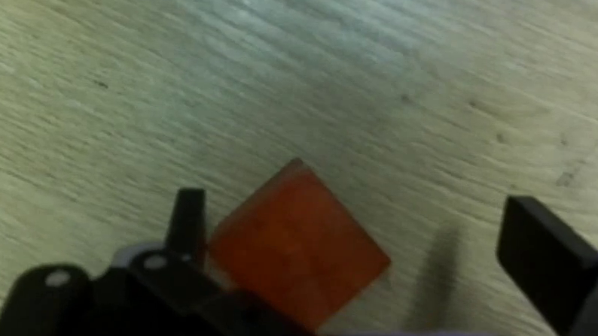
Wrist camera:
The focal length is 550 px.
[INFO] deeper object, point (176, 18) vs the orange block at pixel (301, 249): Point (176, 18)
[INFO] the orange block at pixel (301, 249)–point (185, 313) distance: 66 mm
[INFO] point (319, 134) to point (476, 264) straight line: 70 mm
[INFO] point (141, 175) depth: 189 mm
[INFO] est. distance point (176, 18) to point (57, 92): 49 mm
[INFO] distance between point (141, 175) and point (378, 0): 102 mm
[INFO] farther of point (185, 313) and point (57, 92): Point (57, 92)
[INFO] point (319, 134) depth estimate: 193 mm
